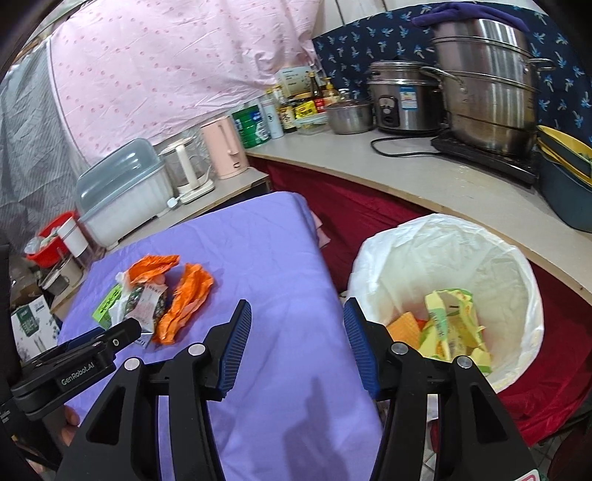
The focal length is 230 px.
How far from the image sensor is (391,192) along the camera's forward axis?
39.1 centimetres

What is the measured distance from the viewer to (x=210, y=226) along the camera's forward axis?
0.498m

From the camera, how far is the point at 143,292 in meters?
0.287

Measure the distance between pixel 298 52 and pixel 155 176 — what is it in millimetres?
961

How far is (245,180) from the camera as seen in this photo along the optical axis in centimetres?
78.0

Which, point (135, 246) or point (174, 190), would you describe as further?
point (174, 190)

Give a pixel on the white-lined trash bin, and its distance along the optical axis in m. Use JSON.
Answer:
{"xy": [444, 252], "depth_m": 0.306}

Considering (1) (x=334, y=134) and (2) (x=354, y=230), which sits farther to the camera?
(1) (x=334, y=134)

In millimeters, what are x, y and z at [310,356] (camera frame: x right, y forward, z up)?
(14, 229, -116)

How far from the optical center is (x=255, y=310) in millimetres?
293

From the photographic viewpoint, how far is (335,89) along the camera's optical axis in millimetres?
914

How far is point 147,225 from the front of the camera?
71.5 cm

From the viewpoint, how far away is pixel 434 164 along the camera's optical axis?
0.427 meters

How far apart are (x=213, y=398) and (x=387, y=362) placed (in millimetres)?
63

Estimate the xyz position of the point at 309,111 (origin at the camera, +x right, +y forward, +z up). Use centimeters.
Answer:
(5.4, 93.5, 64.2)

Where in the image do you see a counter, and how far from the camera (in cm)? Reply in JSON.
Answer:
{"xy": [426, 178], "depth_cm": 38.5}

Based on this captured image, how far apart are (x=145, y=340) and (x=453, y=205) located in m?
0.494

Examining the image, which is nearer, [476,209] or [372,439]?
[372,439]

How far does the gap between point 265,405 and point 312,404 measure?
0.047 m

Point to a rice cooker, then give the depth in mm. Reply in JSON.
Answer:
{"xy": [403, 96], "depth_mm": 520}
